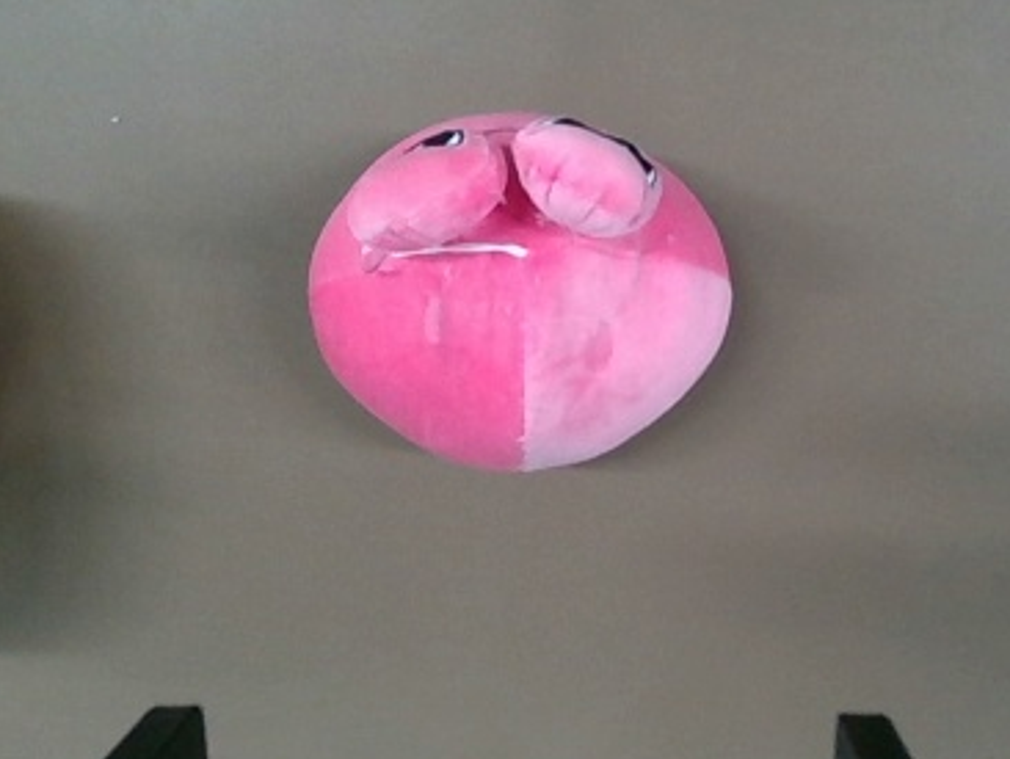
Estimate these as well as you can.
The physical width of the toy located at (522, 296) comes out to 15.7 cm.
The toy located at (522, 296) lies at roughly 40.6 cm from the camera.
